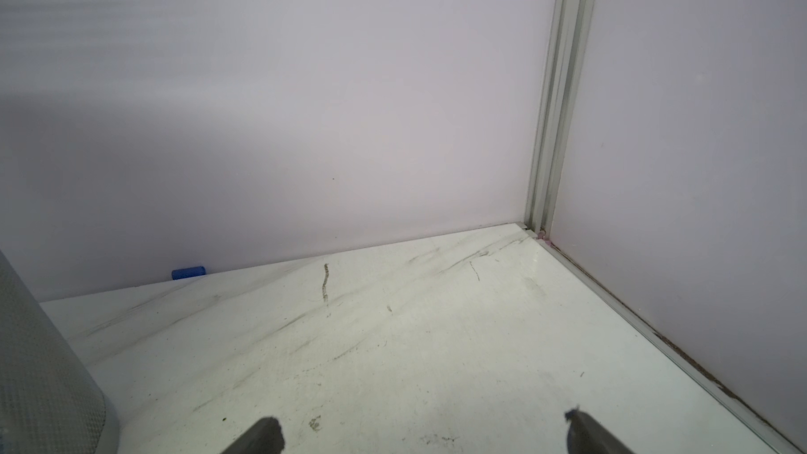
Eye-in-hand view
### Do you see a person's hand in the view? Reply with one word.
No

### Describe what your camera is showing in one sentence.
A scuffed white surface with grey streaks meets pale panels at a corner, with a small blue object by the back panel, a grey mesh-like object at the left, and two dark gripper tips at the bottom edge.

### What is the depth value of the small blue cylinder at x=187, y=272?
38.9 cm

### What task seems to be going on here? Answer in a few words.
Possibly picking up a small blue object

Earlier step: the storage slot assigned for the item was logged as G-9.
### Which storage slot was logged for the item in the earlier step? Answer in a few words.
Slot G-9

